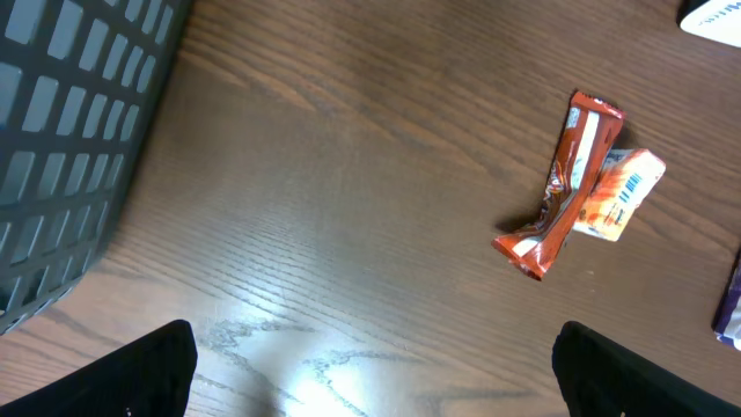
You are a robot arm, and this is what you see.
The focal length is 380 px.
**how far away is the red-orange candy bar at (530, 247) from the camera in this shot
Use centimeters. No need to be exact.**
Roughly 31cm

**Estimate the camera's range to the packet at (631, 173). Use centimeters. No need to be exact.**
Roughly 30cm

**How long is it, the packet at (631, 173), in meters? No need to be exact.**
Roughly 0.08m

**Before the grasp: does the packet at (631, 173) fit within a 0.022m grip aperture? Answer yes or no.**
No

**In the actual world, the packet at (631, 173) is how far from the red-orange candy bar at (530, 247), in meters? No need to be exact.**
Roughly 0.10m

